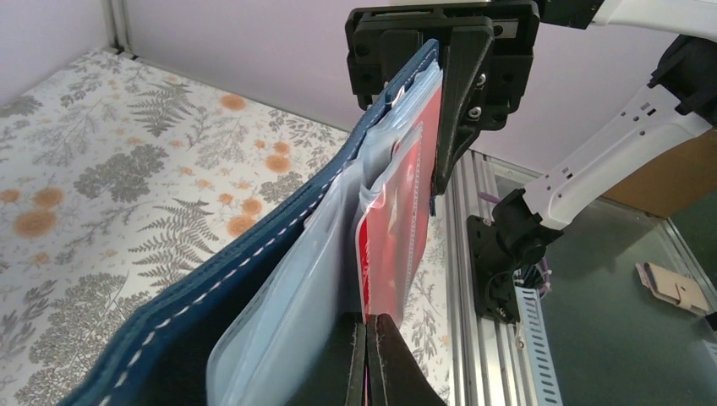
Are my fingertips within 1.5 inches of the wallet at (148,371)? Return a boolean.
false
